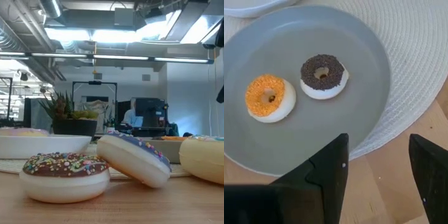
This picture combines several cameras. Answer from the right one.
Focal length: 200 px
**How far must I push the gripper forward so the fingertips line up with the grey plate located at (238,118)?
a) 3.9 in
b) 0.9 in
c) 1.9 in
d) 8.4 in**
a)

